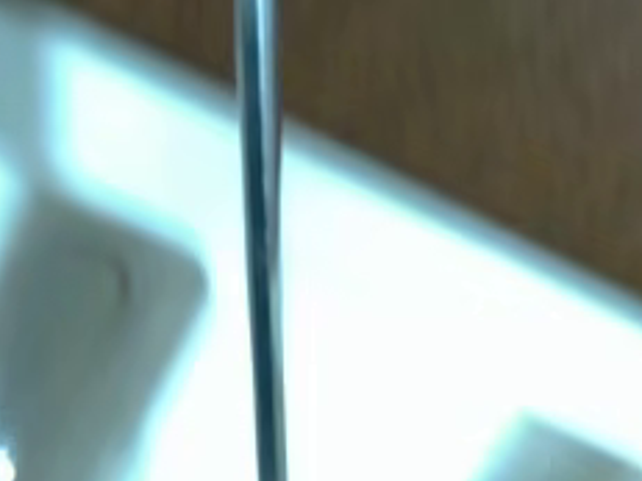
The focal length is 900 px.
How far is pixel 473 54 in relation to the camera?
0.142m

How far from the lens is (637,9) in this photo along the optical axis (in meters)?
0.137

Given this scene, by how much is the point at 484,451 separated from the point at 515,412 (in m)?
0.011

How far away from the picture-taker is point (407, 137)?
0.492 feet

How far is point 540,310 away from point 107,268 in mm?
87

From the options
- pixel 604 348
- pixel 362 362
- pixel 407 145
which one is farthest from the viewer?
pixel 362 362

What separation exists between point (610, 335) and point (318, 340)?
0.070m

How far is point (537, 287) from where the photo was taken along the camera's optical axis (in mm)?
108

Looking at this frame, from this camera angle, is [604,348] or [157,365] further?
[157,365]

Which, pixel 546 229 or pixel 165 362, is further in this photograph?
pixel 165 362

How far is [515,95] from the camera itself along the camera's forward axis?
0.145 m

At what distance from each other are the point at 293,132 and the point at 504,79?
1.38 inches

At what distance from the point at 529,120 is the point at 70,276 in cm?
8.7

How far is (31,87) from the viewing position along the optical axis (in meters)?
0.101

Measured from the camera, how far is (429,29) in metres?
0.141

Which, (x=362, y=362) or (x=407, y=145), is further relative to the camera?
(x=362, y=362)

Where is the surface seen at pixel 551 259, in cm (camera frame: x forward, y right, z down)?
(15.8, 4.0, 0.3)

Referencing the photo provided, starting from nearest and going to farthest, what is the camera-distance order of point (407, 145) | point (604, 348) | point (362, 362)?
point (604, 348) < point (407, 145) < point (362, 362)

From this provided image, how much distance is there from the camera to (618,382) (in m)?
0.113

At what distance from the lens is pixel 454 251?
0.107 m

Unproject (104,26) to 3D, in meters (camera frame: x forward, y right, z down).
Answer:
(0.146, -0.035, -0.035)

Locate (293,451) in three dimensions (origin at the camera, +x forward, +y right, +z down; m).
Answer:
(0.184, -0.006, 0.043)
